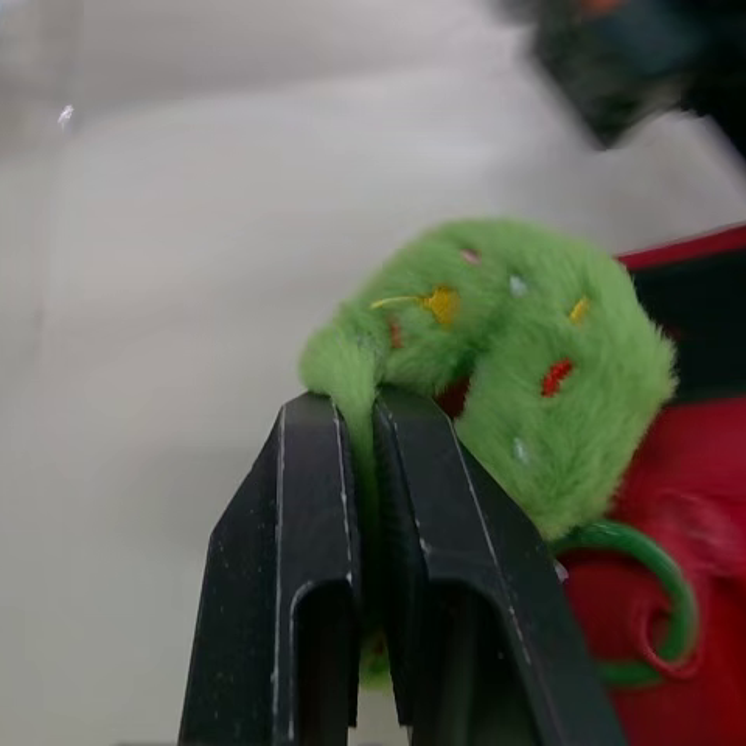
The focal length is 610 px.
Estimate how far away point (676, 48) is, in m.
0.09
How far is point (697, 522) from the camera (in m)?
0.08
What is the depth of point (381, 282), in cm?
9.4
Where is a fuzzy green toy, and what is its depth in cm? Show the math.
Position in the image: (518, 366)
Endpoints: (301, 360), (672, 395)
Size in the image = √((672 - 301)² + (395 - 360)²) = 373 px
Physical size ≈ 5.1 cm
Depth = focal length · physical size / size in the image = 610 · 5.1 / 373 = 8.3 cm
